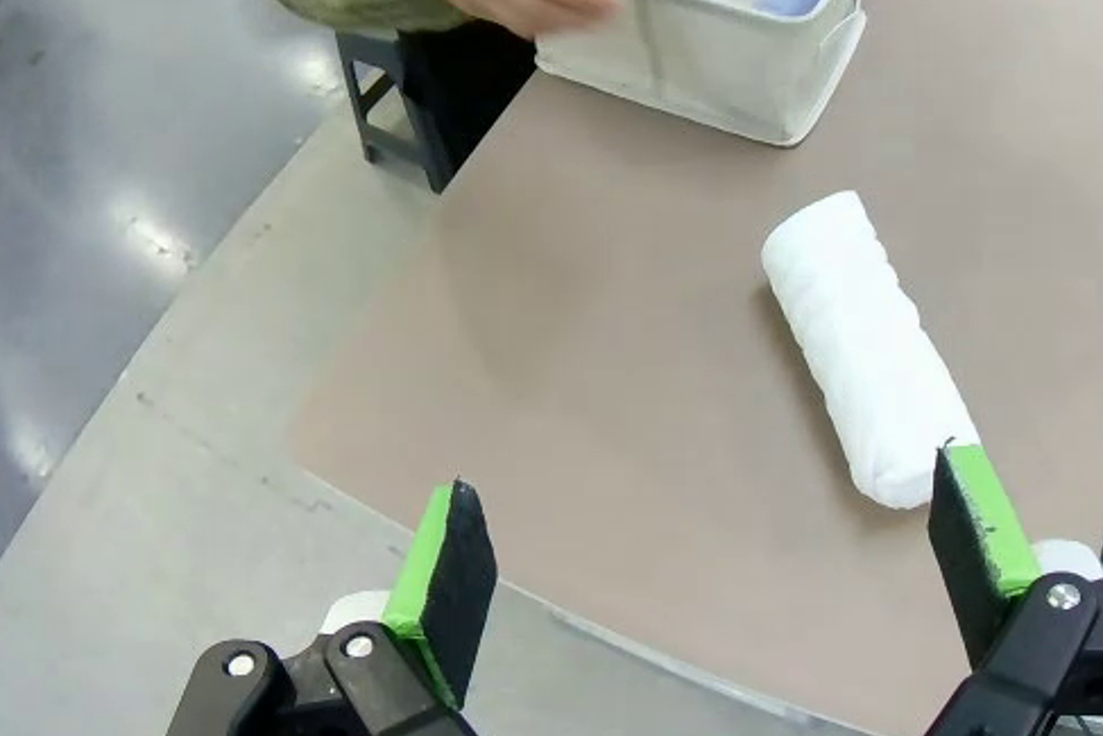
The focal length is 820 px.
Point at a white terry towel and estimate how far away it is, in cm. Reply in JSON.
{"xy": [893, 401], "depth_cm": 49.2}
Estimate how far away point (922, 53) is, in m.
0.768
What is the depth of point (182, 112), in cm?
215.1
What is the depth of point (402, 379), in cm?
60.8
